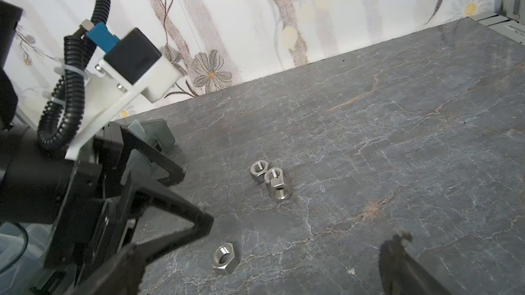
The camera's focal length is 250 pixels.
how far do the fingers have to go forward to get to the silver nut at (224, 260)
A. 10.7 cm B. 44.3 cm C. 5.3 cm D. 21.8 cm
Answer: A
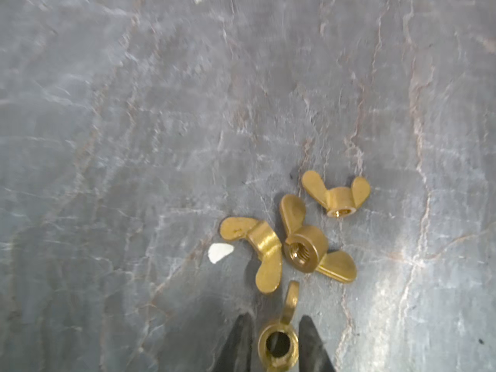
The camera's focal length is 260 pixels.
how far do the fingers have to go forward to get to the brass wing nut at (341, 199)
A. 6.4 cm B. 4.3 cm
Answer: B
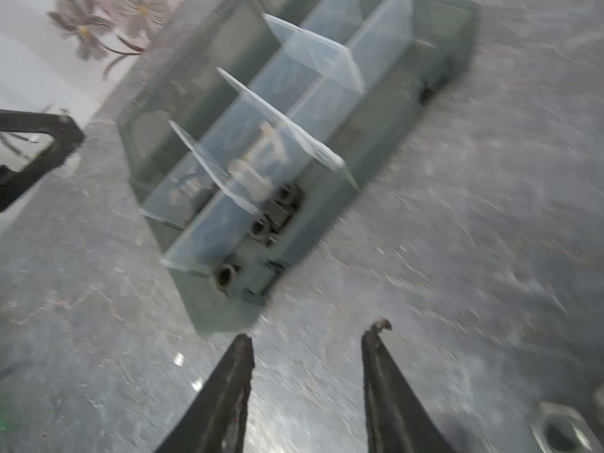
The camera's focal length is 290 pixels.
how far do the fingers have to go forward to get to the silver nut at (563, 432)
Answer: 1.6 cm
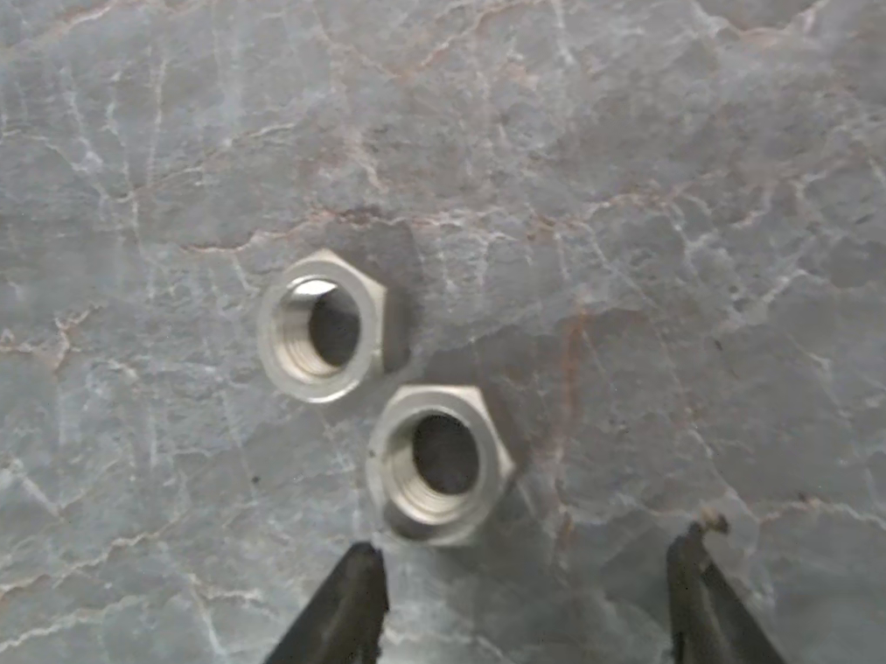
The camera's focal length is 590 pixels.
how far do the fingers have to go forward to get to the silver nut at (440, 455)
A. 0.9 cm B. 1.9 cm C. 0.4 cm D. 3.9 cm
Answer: B
